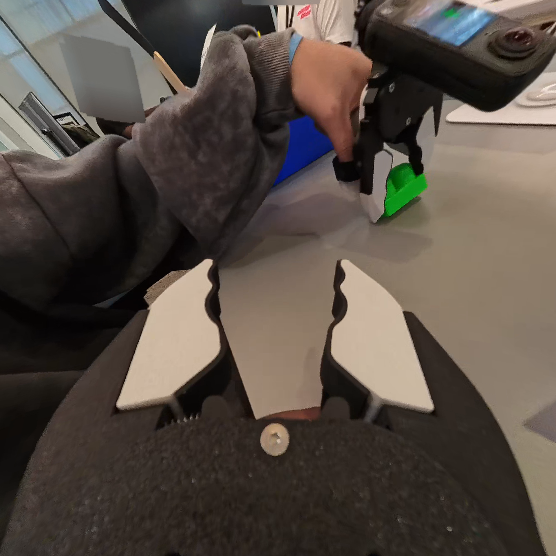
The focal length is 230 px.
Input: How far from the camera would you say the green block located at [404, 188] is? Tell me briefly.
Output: The range from the camera to the green block located at [404, 188] is 273mm.
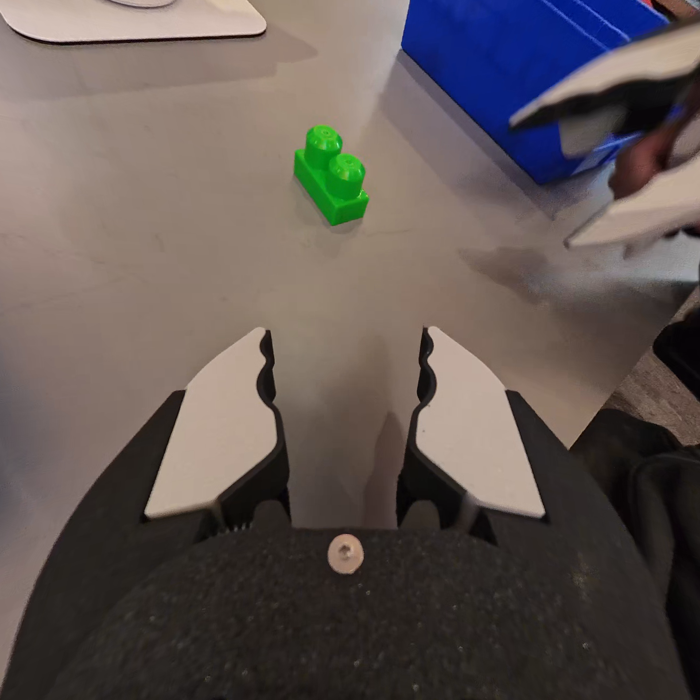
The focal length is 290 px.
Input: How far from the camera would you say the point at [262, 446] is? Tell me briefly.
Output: The range from the camera to the point at [262, 446] is 72mm.
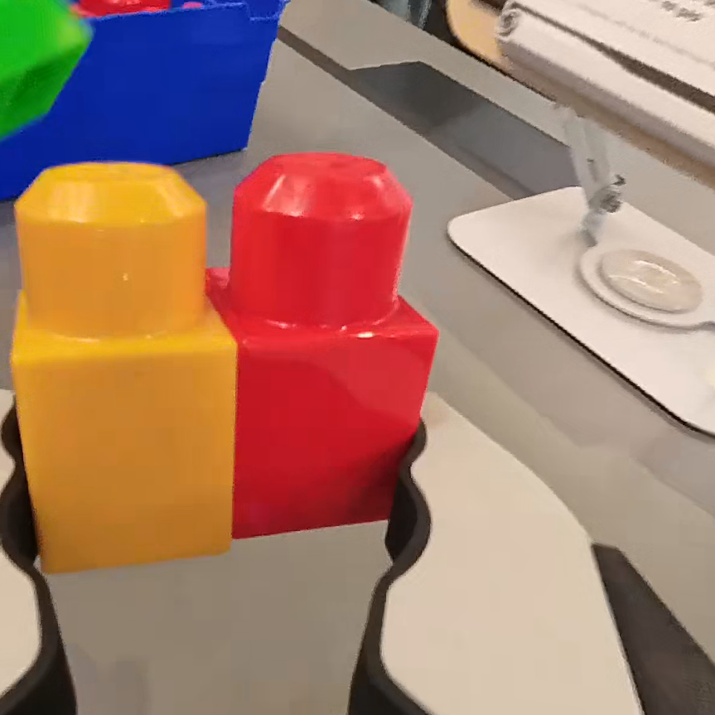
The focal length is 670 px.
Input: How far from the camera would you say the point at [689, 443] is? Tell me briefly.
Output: The range from the camera to the point at [689, 443] is 388mm.
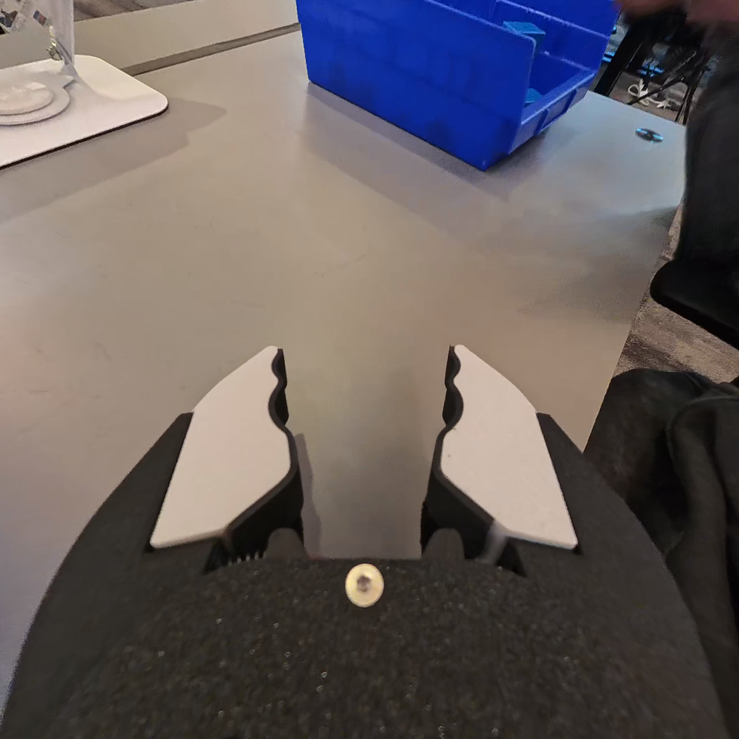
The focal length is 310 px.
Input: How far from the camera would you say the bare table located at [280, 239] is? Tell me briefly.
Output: The range from the camera to the bare table located at [280, 239] is 251mm.
